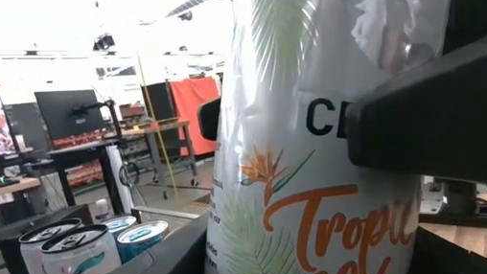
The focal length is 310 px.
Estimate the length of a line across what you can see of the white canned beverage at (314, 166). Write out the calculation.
True span ≈ 4.9 cm
Endpoints: (216, 156), (419, 177)
Apparent span = sqrt((419 - 216)^2 + (177 - 156)^2) = 204 px
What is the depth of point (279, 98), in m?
0.066
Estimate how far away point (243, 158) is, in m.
0.070
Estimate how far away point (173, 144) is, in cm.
494.2
